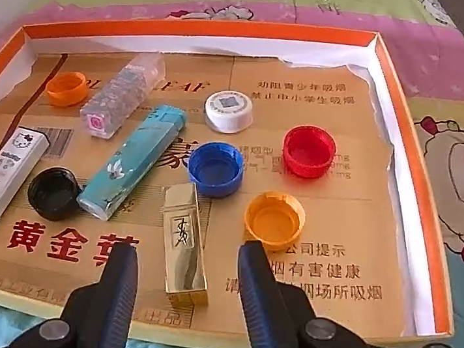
Input: If the blue cap at <216, 168> should be pushed away from the red cap at <309, 152>, do the fingers go on its right or left side in the camera image?
Output: right
Input: A robot computes the horizontal offset from the red cap at <309, 152> to the blue cap at <216, 168> in image pixels, with x increasing rightward. Is that offset positive or negative?
Output: negative
